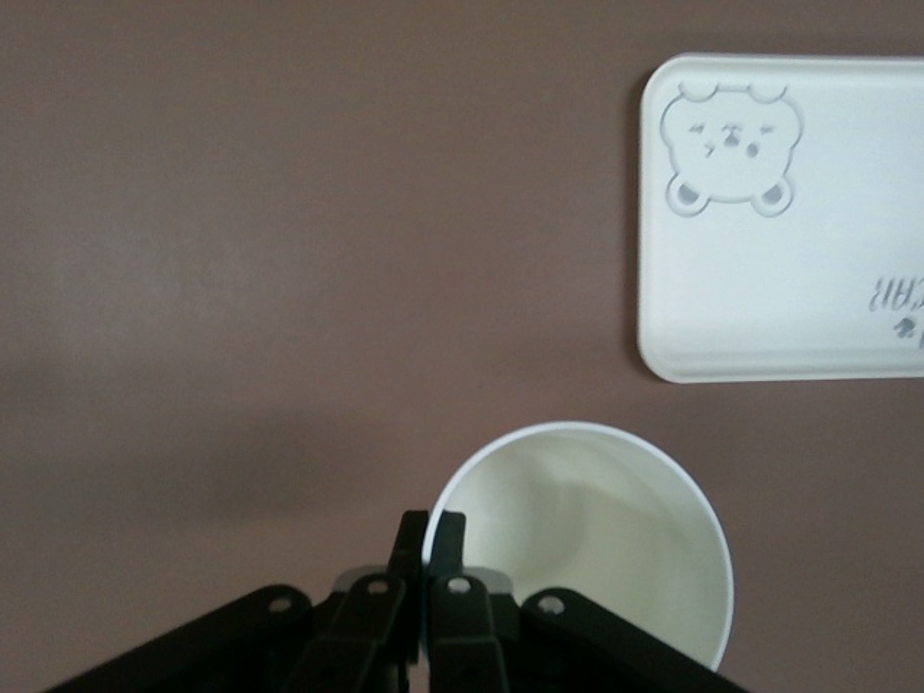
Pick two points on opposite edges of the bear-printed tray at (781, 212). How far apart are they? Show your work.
True size ≈ 22.4 cm
Edges: (781, 57), (781, 378)
Size in pixels = 378 − 57 = 321 px
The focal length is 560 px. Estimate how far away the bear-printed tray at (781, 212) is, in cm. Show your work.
Depth = focal length × true size / size in pixels = 560 × 22.4 / 321 = 39.1 cm
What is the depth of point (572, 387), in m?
0.395
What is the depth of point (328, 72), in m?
0.366
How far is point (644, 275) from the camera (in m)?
0.390
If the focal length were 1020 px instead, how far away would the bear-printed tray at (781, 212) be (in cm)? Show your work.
Depth = focal length × true size / size in pixels = 1020 × 22.4 / 321 = 71.2 cm
